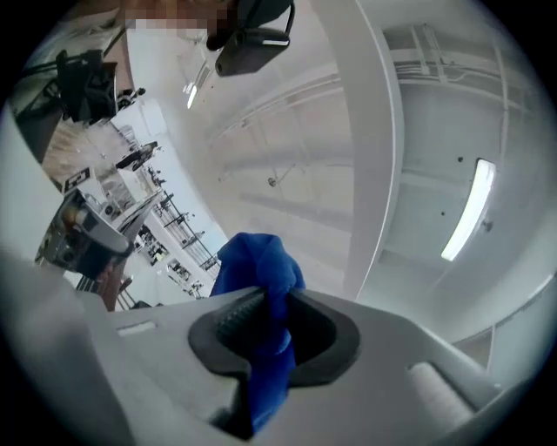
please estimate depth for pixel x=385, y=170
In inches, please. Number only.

20.8

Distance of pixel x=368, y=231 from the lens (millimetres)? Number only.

795

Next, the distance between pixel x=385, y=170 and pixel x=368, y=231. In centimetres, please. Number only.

42.5

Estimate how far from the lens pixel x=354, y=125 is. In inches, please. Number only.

20.1

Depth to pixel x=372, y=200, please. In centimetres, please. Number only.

66.8

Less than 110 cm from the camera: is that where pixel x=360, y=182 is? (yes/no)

yes

